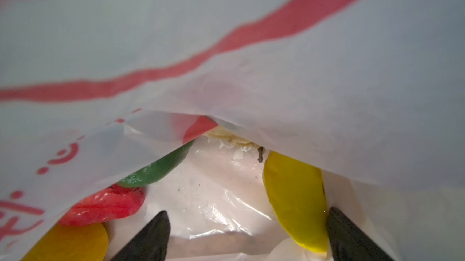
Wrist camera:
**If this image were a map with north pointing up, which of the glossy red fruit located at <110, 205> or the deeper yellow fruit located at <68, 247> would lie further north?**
the glossy red fruit

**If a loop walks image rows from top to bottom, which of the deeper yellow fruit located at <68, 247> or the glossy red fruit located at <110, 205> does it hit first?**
the glossy red fruit

